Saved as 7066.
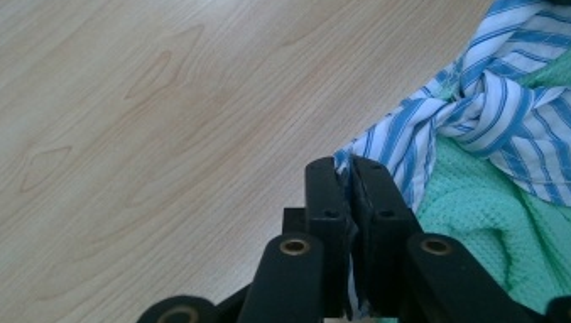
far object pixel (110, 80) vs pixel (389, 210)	Pixel (110, 80).
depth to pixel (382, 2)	21.1 cm.
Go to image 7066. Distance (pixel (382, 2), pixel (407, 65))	4.6 cm.
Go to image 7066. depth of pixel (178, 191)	17.8 cm.
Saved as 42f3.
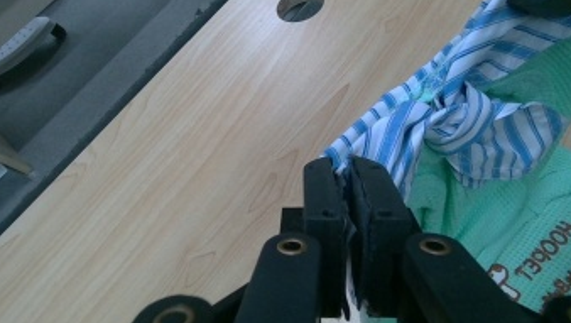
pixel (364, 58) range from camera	31.3 cm.
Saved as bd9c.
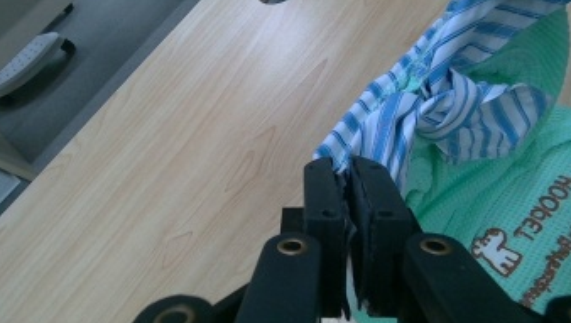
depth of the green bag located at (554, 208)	18.6 cm.
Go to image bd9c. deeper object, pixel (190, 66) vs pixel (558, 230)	Pixel (190, 66).
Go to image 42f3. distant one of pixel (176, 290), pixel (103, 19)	Pixel (103, 19).
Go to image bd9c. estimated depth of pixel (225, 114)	30.8 cm.
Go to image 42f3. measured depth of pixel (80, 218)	32.2 cm.
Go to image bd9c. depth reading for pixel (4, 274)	30.9 cm.
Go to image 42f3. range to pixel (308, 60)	33.0 cm.
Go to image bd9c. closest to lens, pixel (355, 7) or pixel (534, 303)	Pixel (534, 303).
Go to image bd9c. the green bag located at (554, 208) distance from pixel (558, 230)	1.2 cm.
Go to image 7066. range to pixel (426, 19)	20.3 cm.
